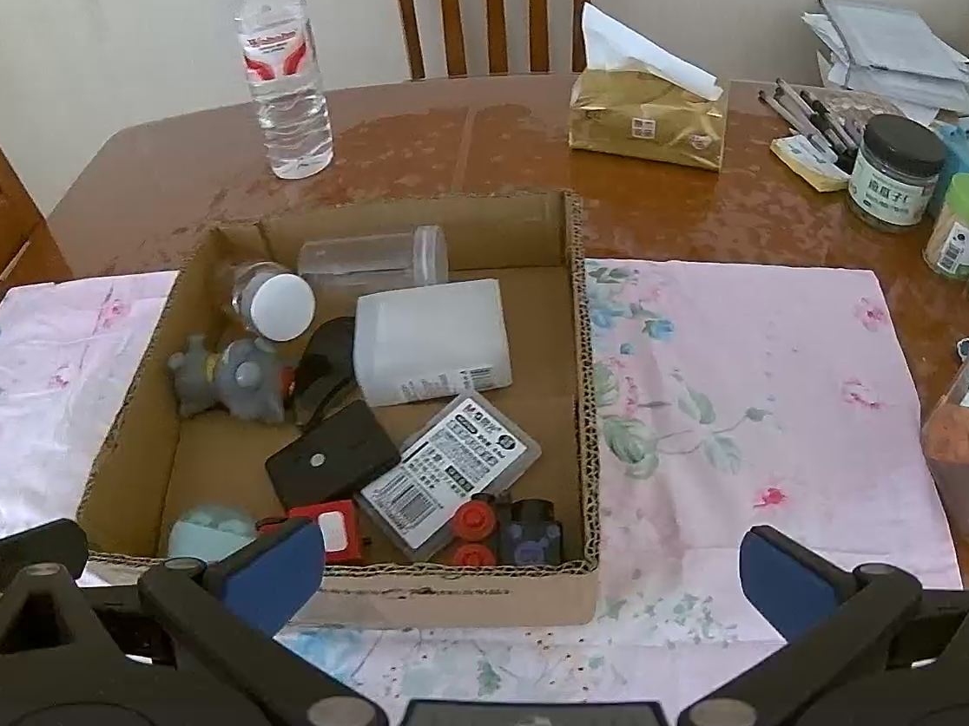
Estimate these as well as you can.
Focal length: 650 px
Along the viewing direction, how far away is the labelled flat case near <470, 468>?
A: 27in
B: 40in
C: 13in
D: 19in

C

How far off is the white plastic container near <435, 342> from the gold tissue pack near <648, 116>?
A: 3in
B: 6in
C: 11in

C

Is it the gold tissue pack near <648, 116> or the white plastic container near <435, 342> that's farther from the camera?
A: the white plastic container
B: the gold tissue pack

B

